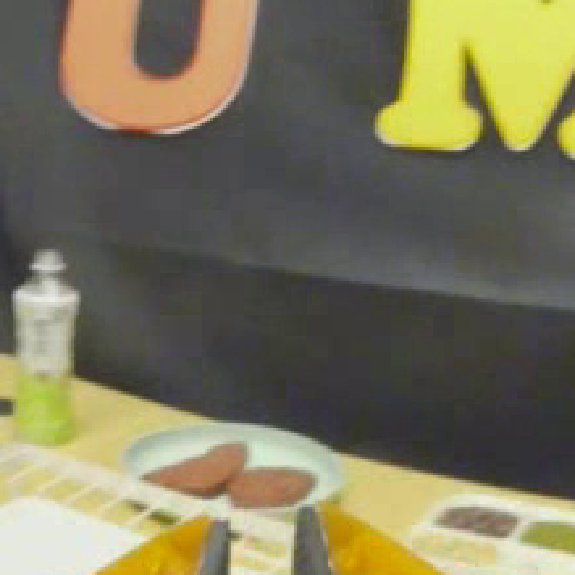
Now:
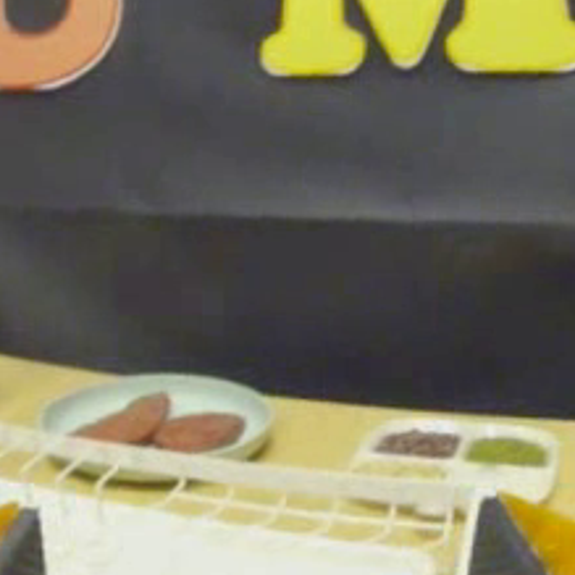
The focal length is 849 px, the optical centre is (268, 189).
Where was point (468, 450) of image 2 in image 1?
[524, 532]
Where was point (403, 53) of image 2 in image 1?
[516, 135]
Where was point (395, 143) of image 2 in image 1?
[501, 223]
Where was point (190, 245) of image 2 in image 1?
[290, 300]
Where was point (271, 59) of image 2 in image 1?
[387, 128]
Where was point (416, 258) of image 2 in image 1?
[507, 337]
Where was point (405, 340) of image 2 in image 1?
[485, 414]
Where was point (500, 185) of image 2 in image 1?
out of view
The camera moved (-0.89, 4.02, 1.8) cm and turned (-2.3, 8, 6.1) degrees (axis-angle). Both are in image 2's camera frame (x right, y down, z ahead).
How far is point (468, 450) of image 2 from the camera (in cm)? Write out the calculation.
Match in image 1: (524, 532)
Lens distortion: too large to triangulate
Depth by eye ≈ 67.0 cm
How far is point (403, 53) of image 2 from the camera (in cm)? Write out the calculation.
Match in image 1: (516, 135)
Lens distortion: too large to triangulate
Depth by eye ≈ 87.0 cm
